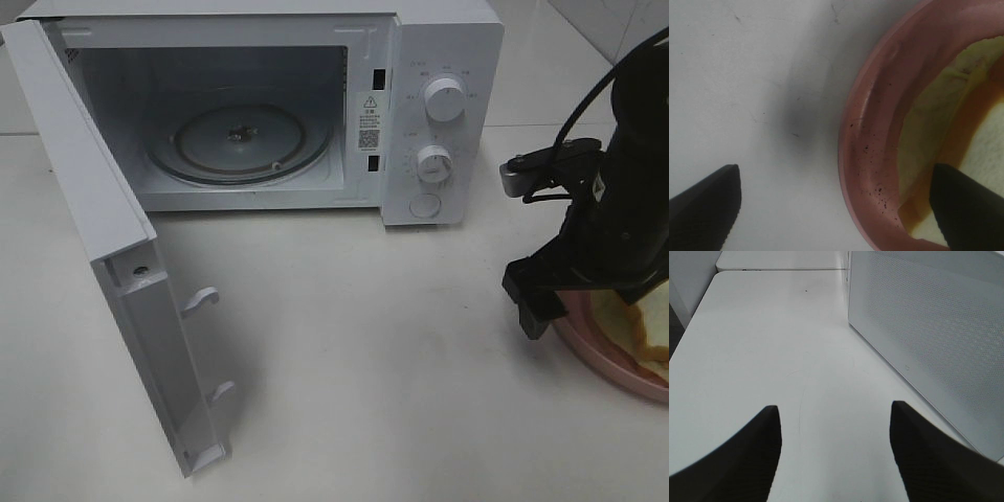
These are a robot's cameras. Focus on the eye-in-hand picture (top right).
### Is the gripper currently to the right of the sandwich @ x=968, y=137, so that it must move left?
No

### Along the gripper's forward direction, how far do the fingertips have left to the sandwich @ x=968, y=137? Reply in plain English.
The along-axis distance from the fingertips to the sandwich @ x=968, y=137 works out to 25 millimeters.

